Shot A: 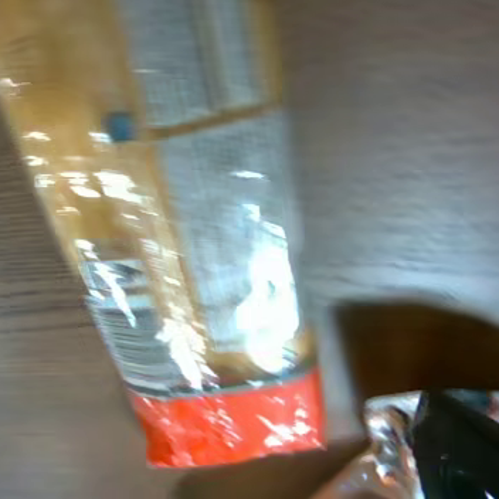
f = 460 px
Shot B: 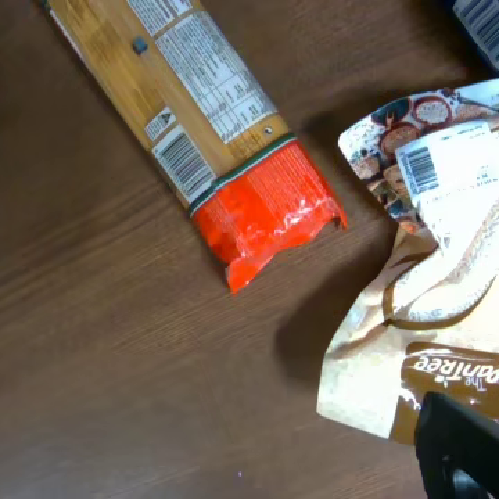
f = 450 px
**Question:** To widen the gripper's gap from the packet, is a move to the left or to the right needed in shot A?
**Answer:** right

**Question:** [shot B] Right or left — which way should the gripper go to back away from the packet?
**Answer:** right

